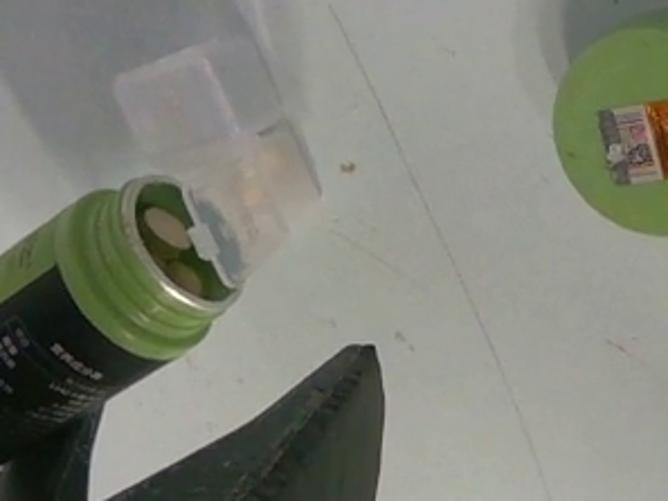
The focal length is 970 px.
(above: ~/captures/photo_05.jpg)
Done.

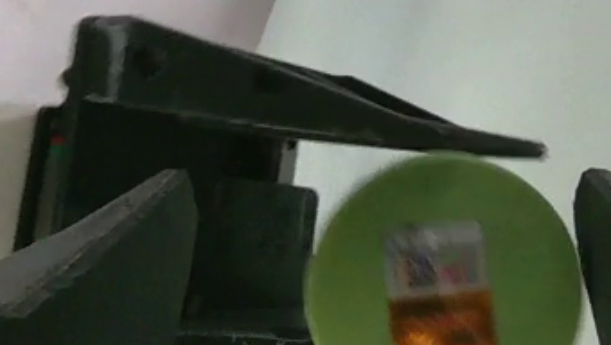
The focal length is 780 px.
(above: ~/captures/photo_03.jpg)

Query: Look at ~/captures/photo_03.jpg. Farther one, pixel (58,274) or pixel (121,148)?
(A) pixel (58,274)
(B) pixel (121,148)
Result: B
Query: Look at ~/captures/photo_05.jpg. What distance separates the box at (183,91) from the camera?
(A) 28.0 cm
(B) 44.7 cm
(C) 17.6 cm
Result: A
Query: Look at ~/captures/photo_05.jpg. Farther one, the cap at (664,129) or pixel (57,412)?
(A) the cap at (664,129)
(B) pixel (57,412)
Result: B
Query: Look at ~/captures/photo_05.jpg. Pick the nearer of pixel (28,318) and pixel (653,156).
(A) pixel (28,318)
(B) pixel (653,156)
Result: B
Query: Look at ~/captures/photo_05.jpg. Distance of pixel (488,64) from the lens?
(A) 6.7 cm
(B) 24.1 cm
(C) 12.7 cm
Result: B
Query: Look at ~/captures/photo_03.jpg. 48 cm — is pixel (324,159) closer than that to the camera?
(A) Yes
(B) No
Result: B
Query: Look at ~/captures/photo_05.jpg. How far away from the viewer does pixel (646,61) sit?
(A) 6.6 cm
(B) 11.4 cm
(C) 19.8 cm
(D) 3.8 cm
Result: C
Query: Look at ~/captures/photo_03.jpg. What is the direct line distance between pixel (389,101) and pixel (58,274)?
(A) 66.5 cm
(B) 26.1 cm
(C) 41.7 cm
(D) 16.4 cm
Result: D
